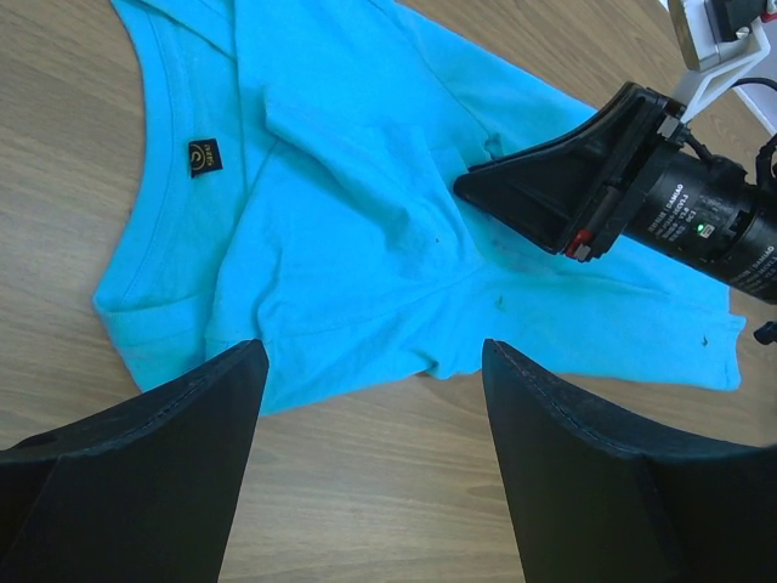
Question: depth from camera for the cloth
Use m.
Answer: 0.281 meters

Question: How wide does the hand have to open to take the small dark label? Use m.
Answer: 0.015 meters

Question: Any idea how far the cloth @ (330, 248) is from the small dark label @ (203, 151)? Use m.
Answer: 0.085 meters

